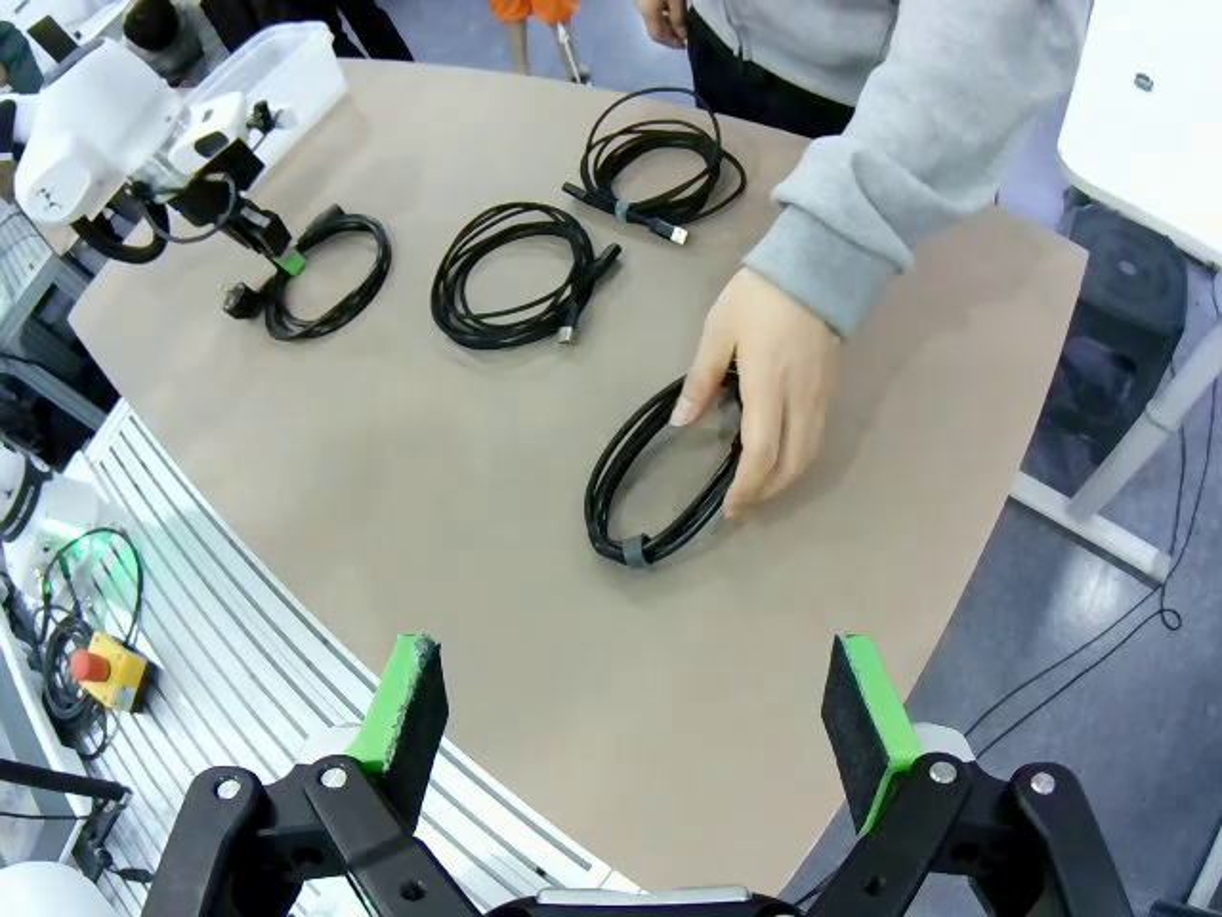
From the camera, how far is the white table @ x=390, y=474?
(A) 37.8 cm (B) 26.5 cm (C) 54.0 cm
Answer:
C
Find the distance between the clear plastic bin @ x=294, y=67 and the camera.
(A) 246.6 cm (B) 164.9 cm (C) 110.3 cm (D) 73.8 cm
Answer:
D
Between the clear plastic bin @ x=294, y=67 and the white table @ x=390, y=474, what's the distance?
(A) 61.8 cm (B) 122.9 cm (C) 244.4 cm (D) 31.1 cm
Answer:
A
